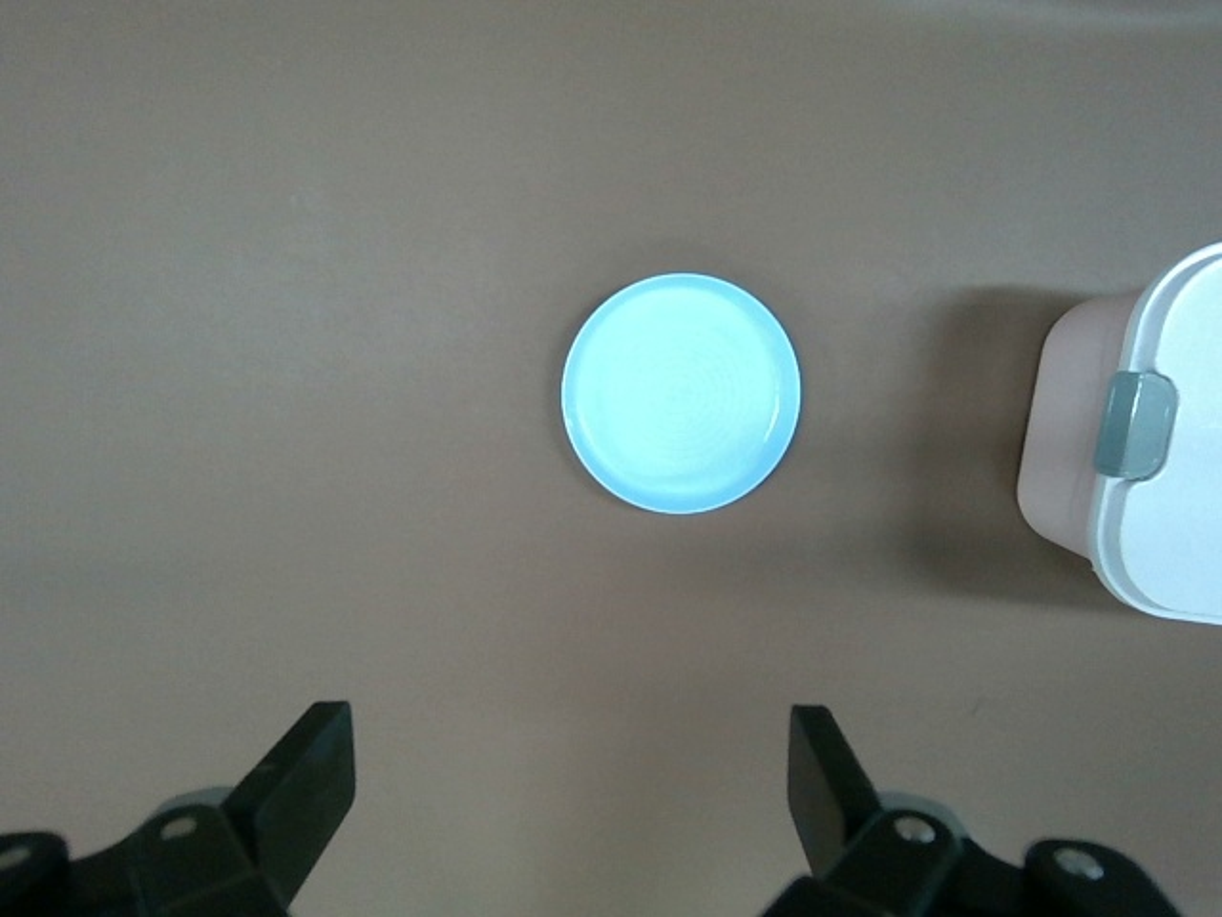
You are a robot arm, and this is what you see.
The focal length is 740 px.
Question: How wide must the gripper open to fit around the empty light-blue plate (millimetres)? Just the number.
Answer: 188

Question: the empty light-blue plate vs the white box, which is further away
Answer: empty light-blue plate

